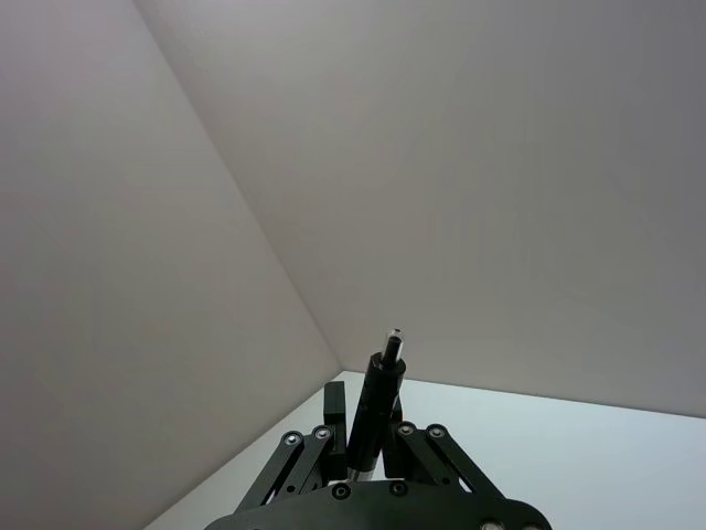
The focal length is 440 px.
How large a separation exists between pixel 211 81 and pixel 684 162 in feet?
2.007

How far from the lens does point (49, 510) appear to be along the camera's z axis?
61.5 cm

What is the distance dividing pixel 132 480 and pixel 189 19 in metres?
0.696

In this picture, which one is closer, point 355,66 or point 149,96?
point 355,66

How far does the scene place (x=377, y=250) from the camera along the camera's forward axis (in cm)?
57.8

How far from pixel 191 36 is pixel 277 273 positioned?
1.298 ft

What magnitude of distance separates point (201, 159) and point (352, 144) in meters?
0.334

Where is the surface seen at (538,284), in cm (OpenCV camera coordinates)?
(18.5, 1.8, 42.3)

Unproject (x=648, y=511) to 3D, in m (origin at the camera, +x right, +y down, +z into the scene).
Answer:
(0.225, 0.185, 0.324)

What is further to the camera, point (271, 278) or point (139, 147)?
point (271, 278)

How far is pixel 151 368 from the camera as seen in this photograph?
0.682m

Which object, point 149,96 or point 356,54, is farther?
point 149,96

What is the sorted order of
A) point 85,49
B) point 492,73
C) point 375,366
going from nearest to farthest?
point 375,366
point 492,73
point 85,49

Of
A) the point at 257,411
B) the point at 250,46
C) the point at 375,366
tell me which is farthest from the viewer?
the point at 257,411

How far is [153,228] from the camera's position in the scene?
68.6 centimetres

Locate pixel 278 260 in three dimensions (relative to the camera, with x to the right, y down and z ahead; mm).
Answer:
(-130, -10, 798)

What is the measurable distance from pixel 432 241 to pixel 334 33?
243 millimetres

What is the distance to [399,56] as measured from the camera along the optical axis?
401 millimetres

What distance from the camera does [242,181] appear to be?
30.07 inches

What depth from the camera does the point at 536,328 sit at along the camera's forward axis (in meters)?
0.454

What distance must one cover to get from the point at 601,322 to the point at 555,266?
0.066 m

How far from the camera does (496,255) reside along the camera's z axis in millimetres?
442

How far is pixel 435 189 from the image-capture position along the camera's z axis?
45.5cm
